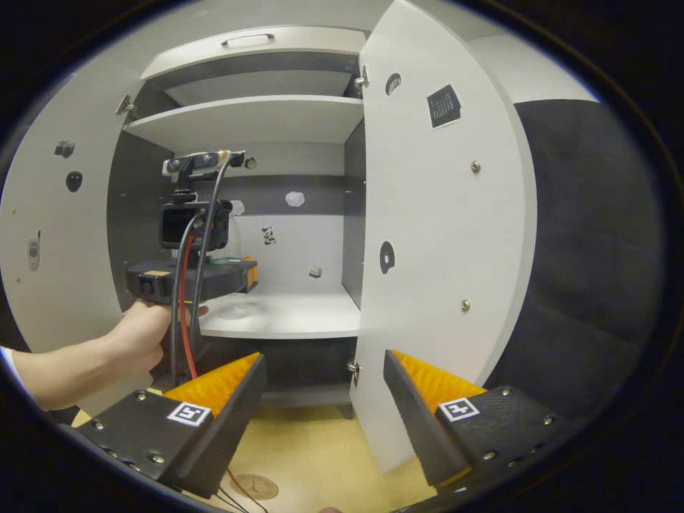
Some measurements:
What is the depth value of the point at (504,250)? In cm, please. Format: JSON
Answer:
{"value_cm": 10.7}
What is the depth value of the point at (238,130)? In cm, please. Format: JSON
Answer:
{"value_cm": 40.7}
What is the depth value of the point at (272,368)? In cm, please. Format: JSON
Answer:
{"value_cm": 50.2}
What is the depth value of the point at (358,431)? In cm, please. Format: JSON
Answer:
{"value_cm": 37.6}
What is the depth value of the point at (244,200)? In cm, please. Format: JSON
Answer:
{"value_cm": 56.5}
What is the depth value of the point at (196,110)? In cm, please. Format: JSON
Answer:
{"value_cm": 25.1}
